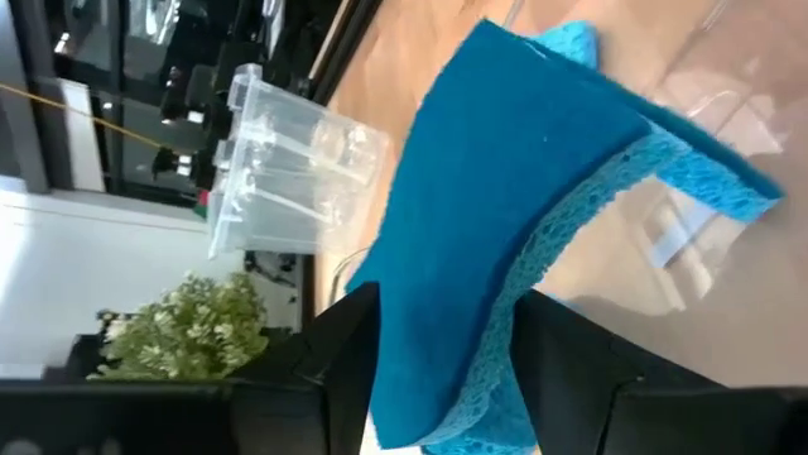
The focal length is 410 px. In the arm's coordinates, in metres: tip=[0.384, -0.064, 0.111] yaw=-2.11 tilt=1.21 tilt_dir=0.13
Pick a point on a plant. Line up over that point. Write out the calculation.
Plant: pixel (190, 339)
Spot straight below the gripper: (684, 348)
Error right in the picture ≈ -0.326 m
Error up in the picture ≈ 0.047 m
Picture right, in the arm's axes = (cos(yaw), sin(yaw)) = (cos(-2.11), sin(-2.11)) = (-0.513, -0.858)
Picture up, in the arm's axes = (-sin(yaw), cos(yaw)) = (0.858, -0.513)
Move = error right · picture right + error up · picture up = -0.326 · (-0.513, -0.858) + 0.047 · (0.858, -0.513) = (0.208, 0.256) m
Target = tip + move = (0.384, -0.064) + (0.208, 0.256) = (0.592, 0.192) m
Length of the move = √(0.208² + 0.256²) = 0.330 m
Already lined up (within 0.02 m)? 0.330 ≥ 0.02, so no
